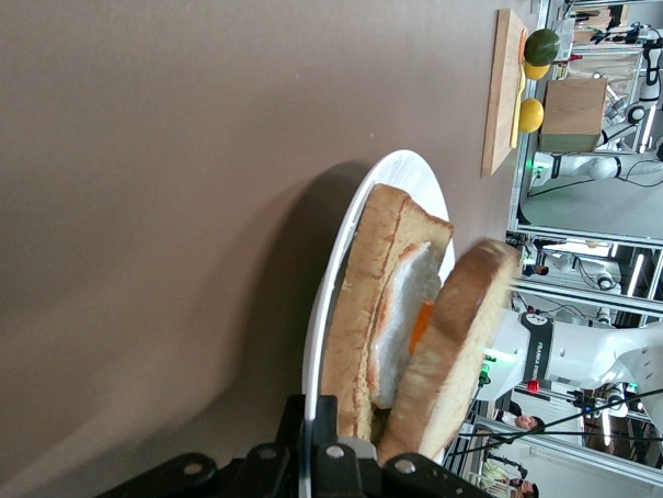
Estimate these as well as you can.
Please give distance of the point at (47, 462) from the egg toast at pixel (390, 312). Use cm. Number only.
14
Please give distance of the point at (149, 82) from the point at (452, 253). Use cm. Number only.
25
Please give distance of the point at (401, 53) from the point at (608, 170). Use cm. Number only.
245
